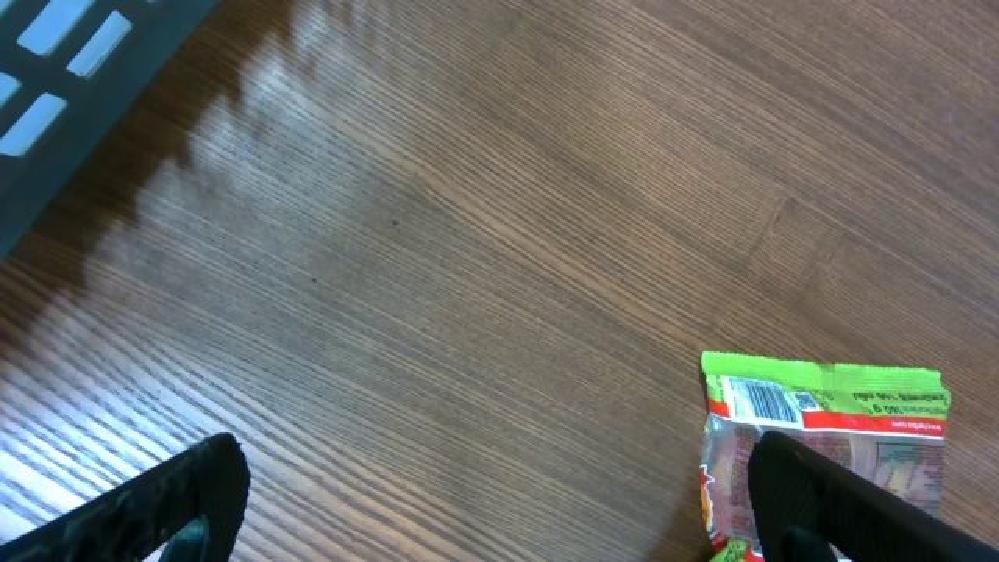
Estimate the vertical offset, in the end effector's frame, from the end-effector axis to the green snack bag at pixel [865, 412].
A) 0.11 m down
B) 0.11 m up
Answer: A) 0.11 m down
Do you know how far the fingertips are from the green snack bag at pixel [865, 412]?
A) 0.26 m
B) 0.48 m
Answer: A) 0.26 m
